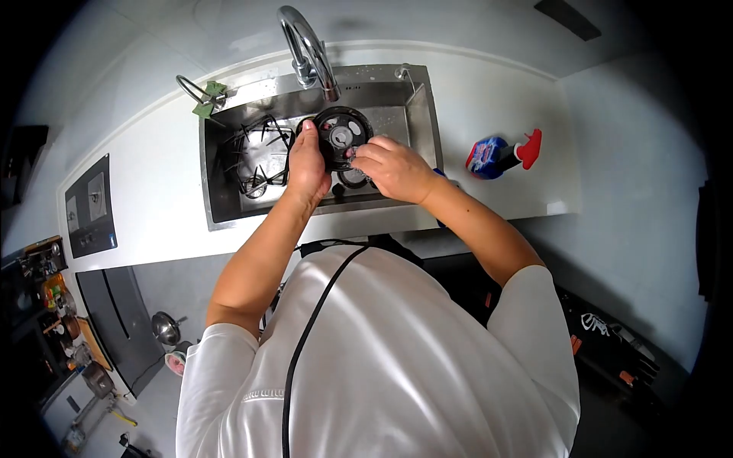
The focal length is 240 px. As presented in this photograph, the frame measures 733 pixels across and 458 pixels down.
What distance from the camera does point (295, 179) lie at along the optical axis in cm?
36.6

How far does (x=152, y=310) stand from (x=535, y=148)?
2.637 metres

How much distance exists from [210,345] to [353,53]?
78.9cm

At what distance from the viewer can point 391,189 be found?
377 millimetres

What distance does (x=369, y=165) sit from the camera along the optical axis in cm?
36.8

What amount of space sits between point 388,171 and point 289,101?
0.625m

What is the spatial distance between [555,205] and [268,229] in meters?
1.017

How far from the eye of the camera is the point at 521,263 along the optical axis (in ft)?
1.007

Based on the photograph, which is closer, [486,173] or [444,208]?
[444,208]

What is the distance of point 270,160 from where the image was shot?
31.73 inches

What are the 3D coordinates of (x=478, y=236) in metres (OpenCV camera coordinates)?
(0.197, -0.006, 0.342)

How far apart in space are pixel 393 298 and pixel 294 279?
0.194 m

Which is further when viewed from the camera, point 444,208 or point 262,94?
point 262,94

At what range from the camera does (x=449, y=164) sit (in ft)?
2.077

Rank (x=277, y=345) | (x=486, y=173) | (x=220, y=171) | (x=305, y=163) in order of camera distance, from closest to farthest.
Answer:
1. (x=277, y=345)
2. (x=305, y=163)
3. (x=486, y=173)
4. (x=220, y=171)

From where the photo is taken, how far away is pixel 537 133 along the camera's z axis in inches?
14.22

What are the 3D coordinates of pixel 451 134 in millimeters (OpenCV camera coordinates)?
(283, -317, 611)

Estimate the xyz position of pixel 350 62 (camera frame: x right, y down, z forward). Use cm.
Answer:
(-1.7, -53.0, 55.0)

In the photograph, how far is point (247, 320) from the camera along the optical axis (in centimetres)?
31.0

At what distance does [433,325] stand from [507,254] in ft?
0.606

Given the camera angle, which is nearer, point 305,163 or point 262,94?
point 305,163

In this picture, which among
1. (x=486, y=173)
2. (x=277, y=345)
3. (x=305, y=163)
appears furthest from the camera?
(x=486, y=173)

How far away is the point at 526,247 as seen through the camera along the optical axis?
305 millimetres
